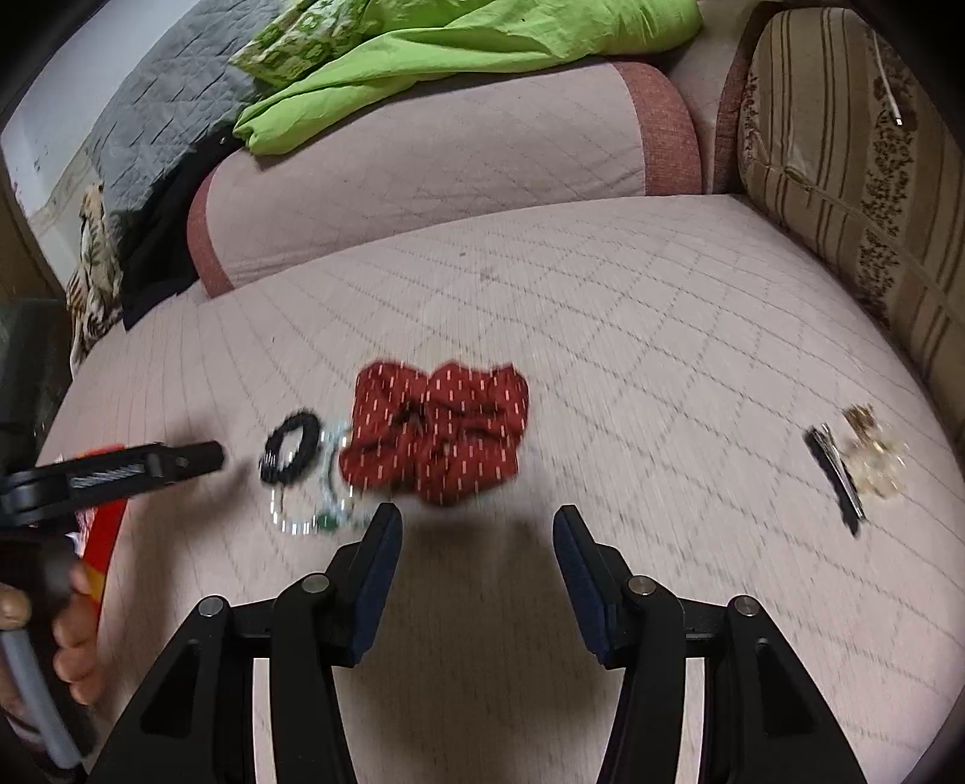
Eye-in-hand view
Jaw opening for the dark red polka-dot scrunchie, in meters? 0.080 m
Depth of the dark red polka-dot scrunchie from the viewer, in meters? 0.168 m
